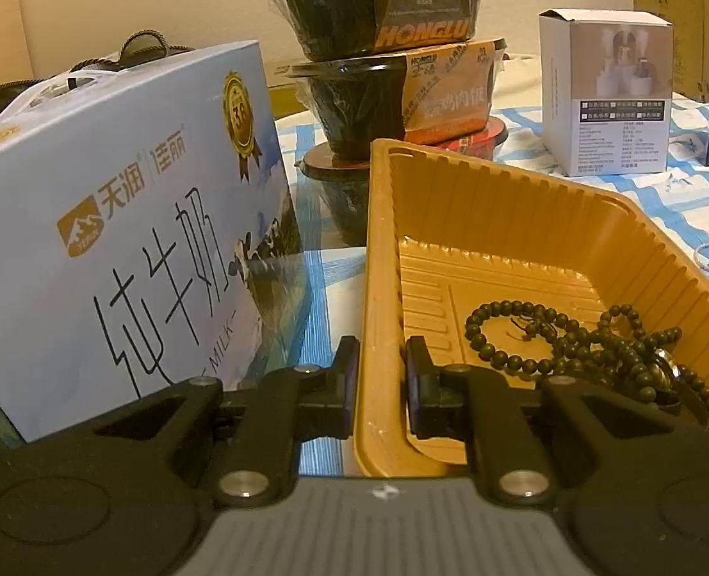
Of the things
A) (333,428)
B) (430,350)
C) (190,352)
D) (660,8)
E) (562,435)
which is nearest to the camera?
(562,435)

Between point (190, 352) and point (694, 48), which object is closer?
point (190, 352)

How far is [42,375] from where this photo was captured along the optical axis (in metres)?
0.096

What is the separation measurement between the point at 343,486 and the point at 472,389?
1.61 inches

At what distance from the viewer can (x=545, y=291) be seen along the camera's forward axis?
0.331m

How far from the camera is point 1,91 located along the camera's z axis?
87.5 cm

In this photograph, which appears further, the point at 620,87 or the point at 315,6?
the point at 620,87

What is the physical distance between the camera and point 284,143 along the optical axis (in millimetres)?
719

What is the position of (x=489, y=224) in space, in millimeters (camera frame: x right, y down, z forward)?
(103, -47, 351)

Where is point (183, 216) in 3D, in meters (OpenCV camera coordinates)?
(-0.068, -0.027, 0.179)

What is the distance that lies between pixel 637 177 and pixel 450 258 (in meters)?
0.318

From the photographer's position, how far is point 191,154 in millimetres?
188

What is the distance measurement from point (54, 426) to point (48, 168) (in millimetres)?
64

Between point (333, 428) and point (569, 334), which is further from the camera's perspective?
point (569, 334)

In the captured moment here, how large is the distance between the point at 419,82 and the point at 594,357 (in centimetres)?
25.4

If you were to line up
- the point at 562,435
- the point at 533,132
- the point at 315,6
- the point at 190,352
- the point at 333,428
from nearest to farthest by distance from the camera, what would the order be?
the point at 562,435 → the point at 333,428 → the point at 190,352 → the point at 315,6 → the point at 533,132

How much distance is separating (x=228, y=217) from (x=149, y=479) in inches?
7.04

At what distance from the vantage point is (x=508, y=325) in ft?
0.940

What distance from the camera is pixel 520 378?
0.789 ft

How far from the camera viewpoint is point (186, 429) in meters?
0.078

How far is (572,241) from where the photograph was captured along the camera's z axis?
1.157 feet

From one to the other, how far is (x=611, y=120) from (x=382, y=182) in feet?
1.225

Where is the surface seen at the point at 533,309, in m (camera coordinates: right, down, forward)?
(0.115, 0.015, 0.294)
